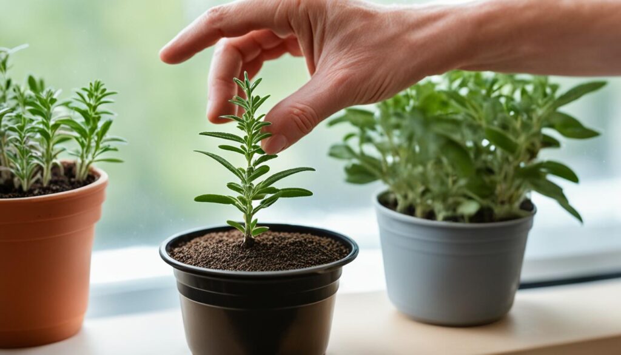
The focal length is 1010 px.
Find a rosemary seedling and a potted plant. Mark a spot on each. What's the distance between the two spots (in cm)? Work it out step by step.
Rosemary seedling: at (253, 166), depth ≈ 57.0 cm
Potted plant: at (459, 185), depth ≈ 66.3 cm
Difference across the image ≈ 13.1 cm
Depth difference = 66.3 − 57.0 = 9.3 cm
Total distance = √(difference across the image² + depth difference²) = √(13.1² + 9.3²) = 16.1 cm
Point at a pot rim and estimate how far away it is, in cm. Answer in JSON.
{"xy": [258, 273], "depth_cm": 53.8}
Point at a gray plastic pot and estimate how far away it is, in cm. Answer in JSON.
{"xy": [450, 267], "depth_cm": 65.3}
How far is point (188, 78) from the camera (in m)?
0.71
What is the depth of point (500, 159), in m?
0.67
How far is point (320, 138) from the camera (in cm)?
76.4
